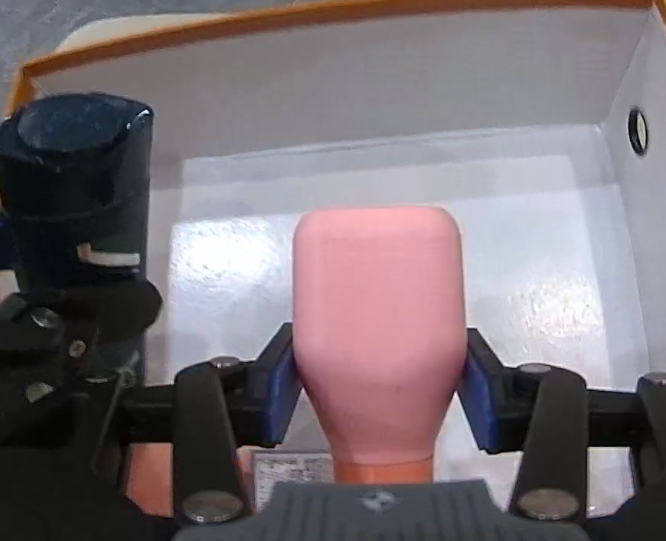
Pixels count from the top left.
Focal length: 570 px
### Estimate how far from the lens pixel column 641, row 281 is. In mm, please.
242

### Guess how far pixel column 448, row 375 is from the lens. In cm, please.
11.0

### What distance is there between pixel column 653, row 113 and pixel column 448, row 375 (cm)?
16.6

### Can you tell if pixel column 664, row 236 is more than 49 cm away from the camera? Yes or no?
No

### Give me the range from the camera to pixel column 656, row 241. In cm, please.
22.1

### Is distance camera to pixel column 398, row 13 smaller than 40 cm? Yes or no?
Yes

